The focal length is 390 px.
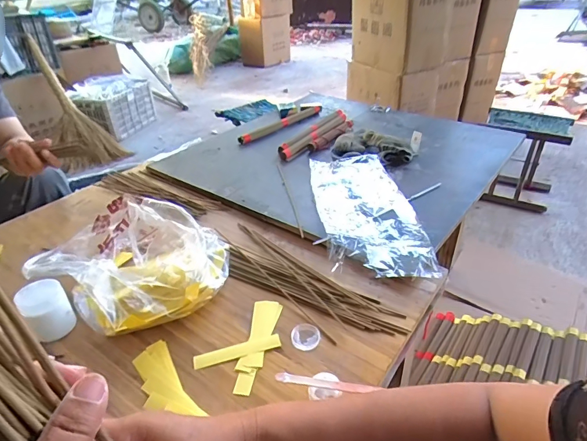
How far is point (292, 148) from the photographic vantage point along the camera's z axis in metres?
0.94

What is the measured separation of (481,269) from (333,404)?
1.04 meters

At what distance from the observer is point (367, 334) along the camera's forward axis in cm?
51.1

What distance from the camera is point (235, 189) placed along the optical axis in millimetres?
813

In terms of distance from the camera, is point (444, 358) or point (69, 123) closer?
point (444, 358)

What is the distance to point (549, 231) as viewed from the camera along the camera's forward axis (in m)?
1.35

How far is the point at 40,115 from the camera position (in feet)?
6.31

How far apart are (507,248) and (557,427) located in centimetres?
117.8

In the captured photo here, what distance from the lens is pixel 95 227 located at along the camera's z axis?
65.7 centimetres

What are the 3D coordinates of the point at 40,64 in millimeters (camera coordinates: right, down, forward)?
(-1262, -776, 1929)

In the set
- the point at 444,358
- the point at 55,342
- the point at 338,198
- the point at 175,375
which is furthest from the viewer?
the point at 444,358

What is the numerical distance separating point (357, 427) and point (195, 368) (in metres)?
0.27

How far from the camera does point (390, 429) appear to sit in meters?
0.27

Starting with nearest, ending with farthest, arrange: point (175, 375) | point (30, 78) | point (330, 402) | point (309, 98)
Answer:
point (330, 402) < point (175, 375) < point (309, 98) < point (30, 78)

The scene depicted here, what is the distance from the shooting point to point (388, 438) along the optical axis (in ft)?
0.88

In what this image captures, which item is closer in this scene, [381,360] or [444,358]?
[381,360]

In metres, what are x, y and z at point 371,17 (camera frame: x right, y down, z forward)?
(0.392, -1.019, 1.946)

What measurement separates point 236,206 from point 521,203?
46.11 inches

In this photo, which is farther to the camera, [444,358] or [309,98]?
[309,98]

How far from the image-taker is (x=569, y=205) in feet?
4.91

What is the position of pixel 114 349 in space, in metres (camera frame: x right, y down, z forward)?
(-0.233, 0.167, 0.504)

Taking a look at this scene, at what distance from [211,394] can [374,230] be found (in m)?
0.36

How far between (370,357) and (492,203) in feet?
3.96
